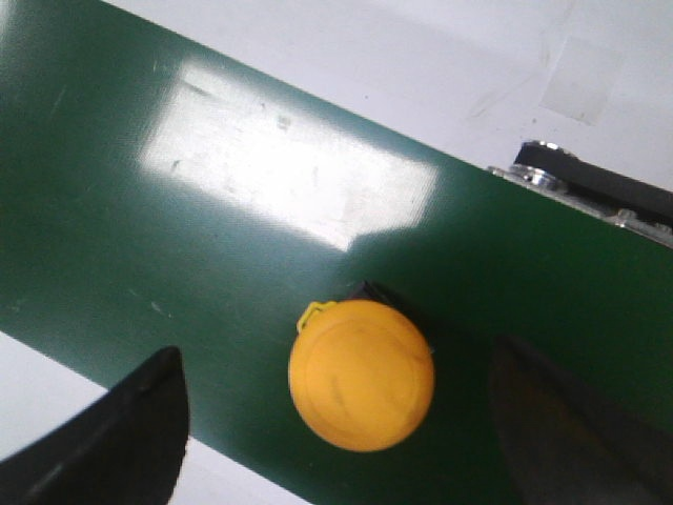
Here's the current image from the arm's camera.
Q1. Camera distance of the spot at pixel [551, 127]? I need it in cm. Just the number.
A1. 27.1

Q2. Camera distance of the spot at pixel [669, 116]? I need it in cm. Just the number.
A2. 26.6

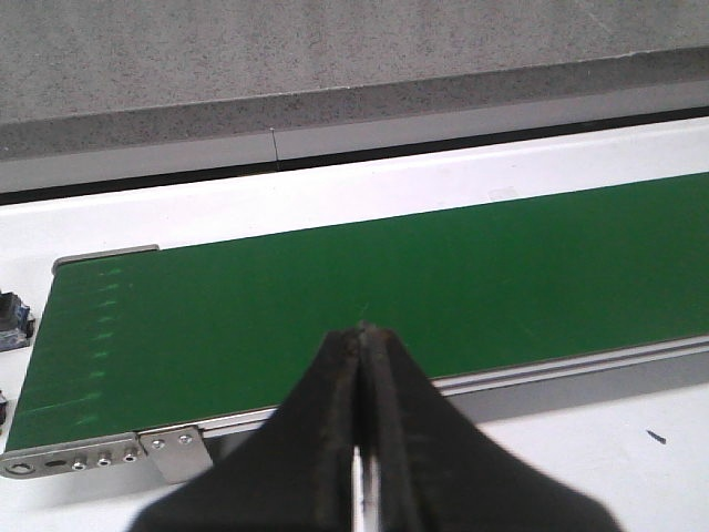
Q3. Camera distance of the spot at pixel [661, 479]? I need it in cm. Just the number.
A3. 35.6

Q4. Camera distance of the spot at pixel [595, 405]? I need it in cm. Just the number.
A4. 39.5

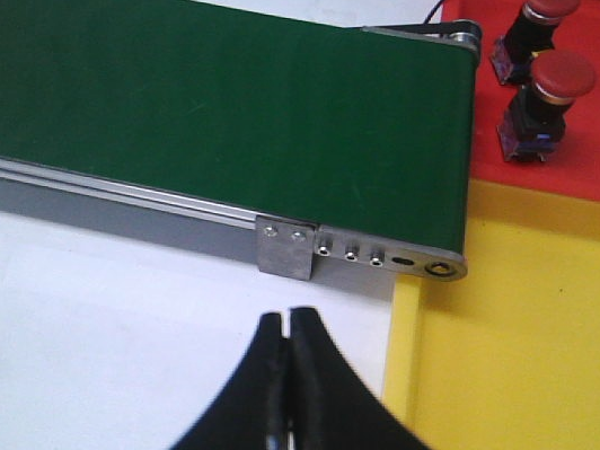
Q5. Camera distance of the spot at pixel [476, 124]? I need it in cm. Just the number.
A5. 41.8

Q6. Camera distance of the spot at pixel [562, 408]? I need it in cm. Just the number.
A6. 32.2

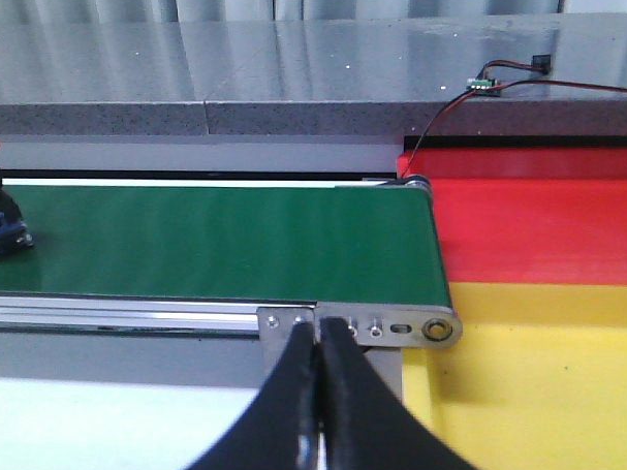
Q7. Camera distance of the spot at pixel [510, 248]? I need it in cm. Just the number.
A7. 44.6

Q8. Camera distance of the spot at pixel [480, 280]? I need it in cm. Just the number.
A8. 36.2

